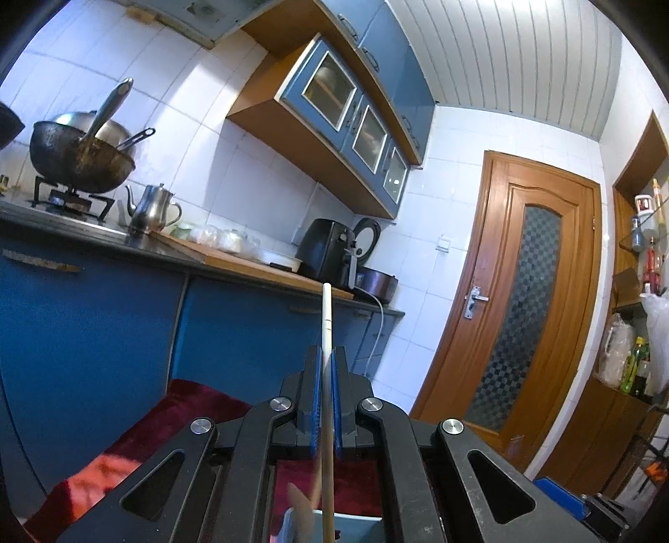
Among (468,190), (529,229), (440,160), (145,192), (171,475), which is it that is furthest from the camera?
(440,160)

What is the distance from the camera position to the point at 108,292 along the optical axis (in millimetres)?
295

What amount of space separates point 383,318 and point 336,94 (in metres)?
1.065

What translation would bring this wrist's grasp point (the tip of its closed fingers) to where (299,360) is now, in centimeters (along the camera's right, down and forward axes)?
(-9.2, 19.7, 64.6)

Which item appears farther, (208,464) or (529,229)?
(529,229)

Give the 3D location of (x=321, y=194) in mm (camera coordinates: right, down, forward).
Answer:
(-39, -513, 1384)

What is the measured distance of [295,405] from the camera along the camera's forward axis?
0.264 ft

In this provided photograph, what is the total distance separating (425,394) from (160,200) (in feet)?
4.951

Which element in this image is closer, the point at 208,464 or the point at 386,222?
the point at 208,464

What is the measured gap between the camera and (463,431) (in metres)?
0.062

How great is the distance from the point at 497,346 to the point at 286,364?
109.5 cm

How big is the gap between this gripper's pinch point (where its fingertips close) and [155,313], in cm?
38.8

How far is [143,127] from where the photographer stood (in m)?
0.568

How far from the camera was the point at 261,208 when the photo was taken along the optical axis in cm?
110.1

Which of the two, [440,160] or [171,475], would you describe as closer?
[171,475]

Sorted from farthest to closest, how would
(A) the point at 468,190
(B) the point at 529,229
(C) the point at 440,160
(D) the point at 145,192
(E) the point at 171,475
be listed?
(C) the point at 440,160, (A) the point at 468,190, (B) the point at 529,229, (D) the point at 145,192, (E) the point at 171,475

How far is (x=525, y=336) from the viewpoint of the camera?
1058 millimetres

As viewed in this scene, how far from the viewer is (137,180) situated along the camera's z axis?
0.626m

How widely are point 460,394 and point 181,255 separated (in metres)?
1.399

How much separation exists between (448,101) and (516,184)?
2.764 ft

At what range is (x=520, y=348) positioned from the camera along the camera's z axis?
3.481ft

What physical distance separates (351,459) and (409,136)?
1543 millimetres

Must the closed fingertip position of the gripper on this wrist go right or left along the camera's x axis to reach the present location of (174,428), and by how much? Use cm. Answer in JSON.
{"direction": "left", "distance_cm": 19.0}

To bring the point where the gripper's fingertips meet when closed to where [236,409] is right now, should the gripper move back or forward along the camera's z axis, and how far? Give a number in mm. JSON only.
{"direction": "forward", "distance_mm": 214}

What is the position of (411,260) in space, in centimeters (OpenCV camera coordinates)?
(49.1, -15.0, 147.3)

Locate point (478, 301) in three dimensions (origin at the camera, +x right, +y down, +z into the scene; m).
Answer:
(0.800, 0.082, 1.215)

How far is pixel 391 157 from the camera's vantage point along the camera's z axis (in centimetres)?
128.0
